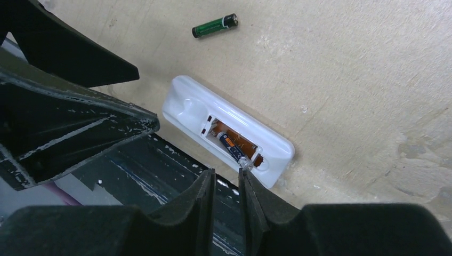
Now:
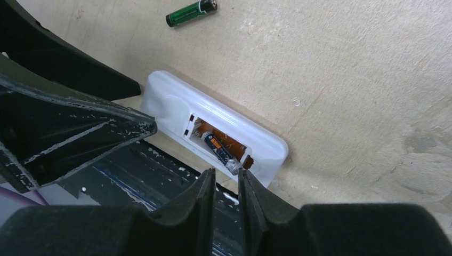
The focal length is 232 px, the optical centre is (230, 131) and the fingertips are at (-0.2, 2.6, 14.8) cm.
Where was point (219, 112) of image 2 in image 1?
[234, 115]
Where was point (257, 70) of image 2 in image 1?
[270, 79]
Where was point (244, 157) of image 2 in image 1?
[255, 156]
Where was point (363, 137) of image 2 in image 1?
[361, 143]
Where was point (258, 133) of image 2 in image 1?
[269, 134]
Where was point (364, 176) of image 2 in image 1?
[362, 178]
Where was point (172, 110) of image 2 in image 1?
[192, 111]
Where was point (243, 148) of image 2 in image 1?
[254, 147]
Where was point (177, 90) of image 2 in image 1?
[198, 93]
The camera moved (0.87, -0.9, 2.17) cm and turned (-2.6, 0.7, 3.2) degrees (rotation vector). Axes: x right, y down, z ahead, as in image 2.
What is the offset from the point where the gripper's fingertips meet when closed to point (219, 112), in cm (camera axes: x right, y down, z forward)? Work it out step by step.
In image 1: (234, 115)
Lens distortion: small
With the camera's turn undone = (234, 115) rotated by (2.6, -0.7, -3.2) degrees = (230, 104)
Parallax in x = 230 − 219 = 11 px
Pixels from centre = 230 − 230 = 0 px
Depth = (focal length × move right − pixels from centre × move ahead) ÷ parallax = (232 × 0.87 − 0 × 2.17) ÷ 11 = (201.84 − 0) ÷ 11 = 201.84 ÷ 11 = 18.3 cm
Right of the camera = (x − centre x) × depth ÷ focal length = (219 − 230) × 18.3 ÷ 232 = -0.9 cm
Down from the camera = (y − centre y) × depth ÷ focal length = (112 − 131) × 18.3 ÷ 232 = -1.5 cm
Offset = (right, down, depth) − fingertips = (-0.9, -1.5, 18.3) − (-0.2, 2.6, 14.8) = (-0.7, -4.1, 3.5) cm
Is that point where the fingertips would close? no
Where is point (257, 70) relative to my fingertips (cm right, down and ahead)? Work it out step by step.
In image 1: (270, 79)
Lens distortion: small
With the camera's turn undone = (270, 79) rotated by (2.6, -0.7, -3.2) degrees = (264, 66)
Parallax in x = 264 − 257 = 7 px, too small to triangulate
Depth by eye ≈ 17.4 cm
Right of the camera = (x − centre x) × depth ÷ focal length = (257 − 230) × 17.4 ÷ 232 = 2.0 cm
Down from the camera = (y − centre y) × depth ÷ focal length = (70 − 131) × 17.4 ÷ 232 = -4.6 cm
Offset = (right, down, depth) − fingertips = (2.0, -4.6, 17.4) − (-0.2, 2.6, 14.8) = (2.2, -7.2, 2.6) cm
Is that point where the fingertips would close? no
